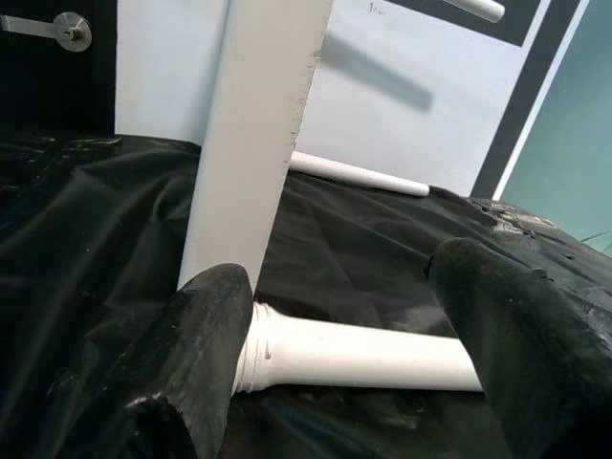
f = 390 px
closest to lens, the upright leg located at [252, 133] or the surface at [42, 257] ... upright leg located at [252, 133]
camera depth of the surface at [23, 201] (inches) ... 13.8
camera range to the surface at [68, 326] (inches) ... 8.8
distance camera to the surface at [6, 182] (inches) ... 15.3
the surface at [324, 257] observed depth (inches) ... 15.7
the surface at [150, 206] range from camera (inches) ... 16.0
